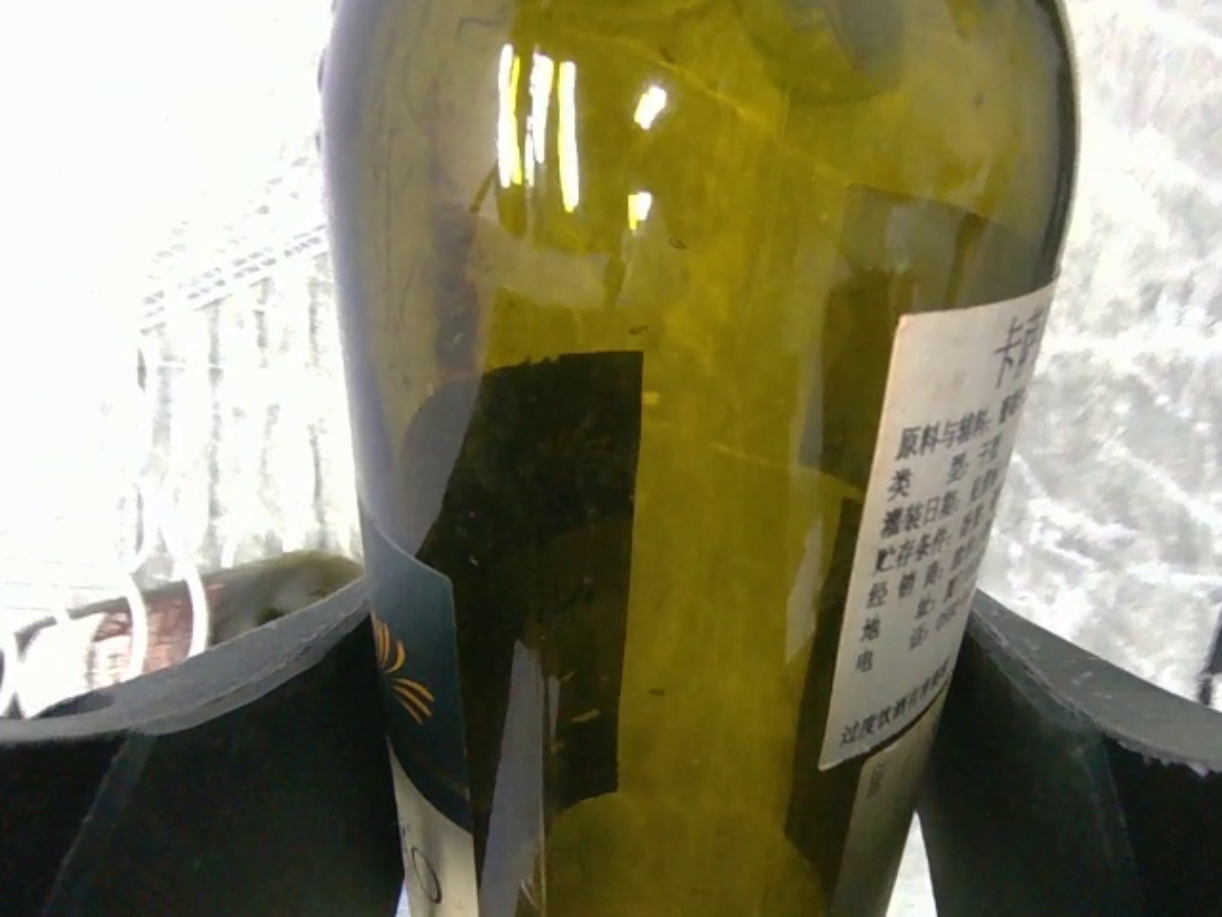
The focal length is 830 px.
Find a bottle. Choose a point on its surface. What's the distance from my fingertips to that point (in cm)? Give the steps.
Where the fingertips would meet: at (680, 561), depth ≈ 14.9 cm
Bottle: at (701, 209), depth ≈ 6.0 cm
Forward = object depth − fingertip depth = 6.0 − 14.9 = -8.9 cm
Right of the fingertips ≈ 0.5 cm
Down from the fingertips ≈ -3.6 cm
Total distance = √(forward² + right² + down²) = √((-8.9)² + 0.5² + (-3.6)²) = 9.6 cm
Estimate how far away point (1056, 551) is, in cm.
31.6
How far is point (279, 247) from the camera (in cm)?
50.5
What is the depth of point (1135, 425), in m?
0.315
